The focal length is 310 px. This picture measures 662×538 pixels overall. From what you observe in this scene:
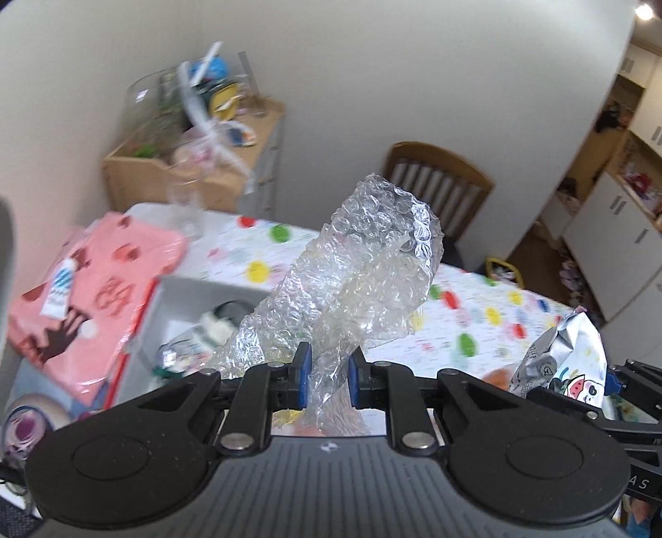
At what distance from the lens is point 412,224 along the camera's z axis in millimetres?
156

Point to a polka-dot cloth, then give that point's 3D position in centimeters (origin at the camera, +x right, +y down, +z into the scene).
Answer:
(476, 315), at (30.5, 8.3, 58.3)

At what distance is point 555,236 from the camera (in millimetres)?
2277

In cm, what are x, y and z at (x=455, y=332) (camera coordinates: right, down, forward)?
(24.0, 10.9, 54.2)

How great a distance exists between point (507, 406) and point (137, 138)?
0.758 metres

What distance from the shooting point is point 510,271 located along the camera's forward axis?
1456mm

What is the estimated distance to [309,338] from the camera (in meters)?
0.126

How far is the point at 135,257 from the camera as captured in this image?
0.471m

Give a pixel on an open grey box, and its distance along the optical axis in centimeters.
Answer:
(199, 306), 40.8 centimeters

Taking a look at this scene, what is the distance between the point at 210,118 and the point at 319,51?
0.498 m

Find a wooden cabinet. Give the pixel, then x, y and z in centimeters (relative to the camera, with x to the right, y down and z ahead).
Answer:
[195,166], at (-28.1, -22.9, 58.2)

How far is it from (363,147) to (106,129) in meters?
0.885

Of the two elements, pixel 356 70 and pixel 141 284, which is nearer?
pixel 141 284

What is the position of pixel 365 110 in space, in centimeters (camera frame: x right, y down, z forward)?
(13.5, -58.7, 98.9)

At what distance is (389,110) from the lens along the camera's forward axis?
98.2 centimetres

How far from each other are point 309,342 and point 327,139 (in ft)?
3.611

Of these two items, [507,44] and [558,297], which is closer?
[507,44]

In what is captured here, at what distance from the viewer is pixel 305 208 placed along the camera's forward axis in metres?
1.335

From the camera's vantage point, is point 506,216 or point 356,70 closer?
point 356,70

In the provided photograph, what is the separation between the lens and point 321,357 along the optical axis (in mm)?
119

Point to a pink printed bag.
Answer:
[95, 290]

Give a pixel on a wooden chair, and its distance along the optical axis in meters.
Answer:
(439, 182), 1.173 meters
